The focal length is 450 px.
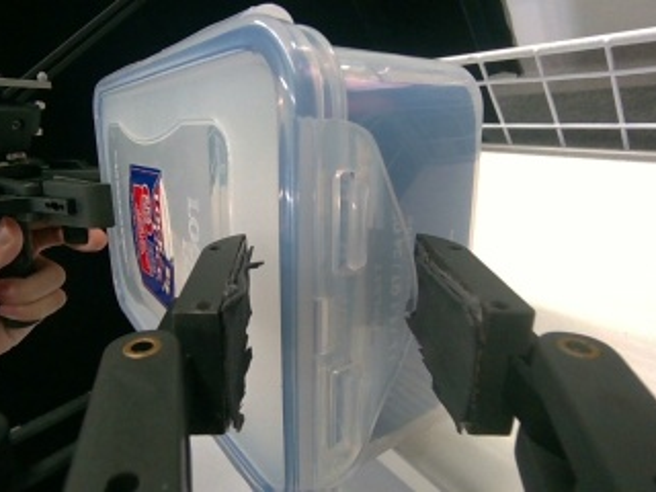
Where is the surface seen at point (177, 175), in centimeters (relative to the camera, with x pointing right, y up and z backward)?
(-6.5, 3.1, -18.8)

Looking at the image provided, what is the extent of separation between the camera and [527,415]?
0.230 ft

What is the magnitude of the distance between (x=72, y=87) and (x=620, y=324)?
1.161 meters

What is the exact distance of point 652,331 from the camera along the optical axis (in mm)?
327

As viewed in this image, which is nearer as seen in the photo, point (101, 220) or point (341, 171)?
point (341, 171)

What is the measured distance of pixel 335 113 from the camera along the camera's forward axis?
0.087 metres

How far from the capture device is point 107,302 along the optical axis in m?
1.205

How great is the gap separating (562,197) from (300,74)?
1.397ft

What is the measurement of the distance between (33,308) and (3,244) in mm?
65

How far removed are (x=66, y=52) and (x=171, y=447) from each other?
1.203m

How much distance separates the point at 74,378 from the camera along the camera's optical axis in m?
1.216

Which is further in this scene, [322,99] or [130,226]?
[130,226]

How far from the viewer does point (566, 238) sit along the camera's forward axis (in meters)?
0.410

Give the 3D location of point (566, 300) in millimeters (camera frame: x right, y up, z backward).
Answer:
(190, -43, -370)

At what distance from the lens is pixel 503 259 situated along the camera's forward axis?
0.426 meters

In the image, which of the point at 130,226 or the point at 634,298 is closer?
the point at 130,226

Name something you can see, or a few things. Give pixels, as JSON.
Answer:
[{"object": "container", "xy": [269, 154]}]

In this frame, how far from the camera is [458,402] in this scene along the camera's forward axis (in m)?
0.081
